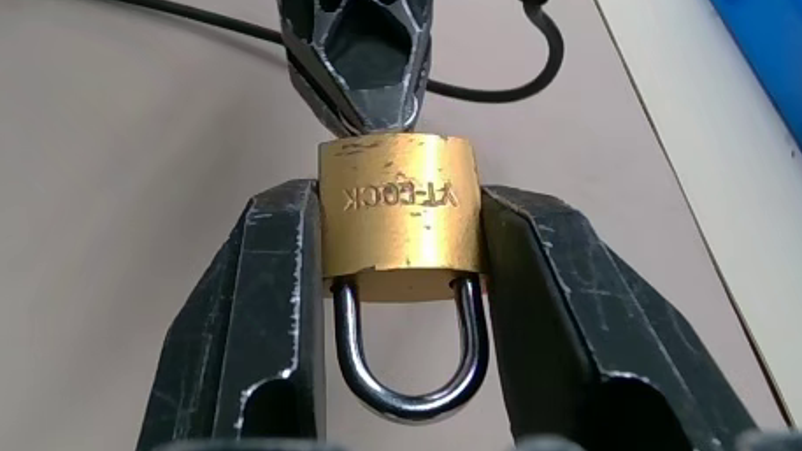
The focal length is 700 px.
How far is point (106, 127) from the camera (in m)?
0.25
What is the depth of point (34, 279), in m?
0.21
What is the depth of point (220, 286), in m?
0.07
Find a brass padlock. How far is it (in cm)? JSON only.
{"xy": [397, 192], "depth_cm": 9.6}
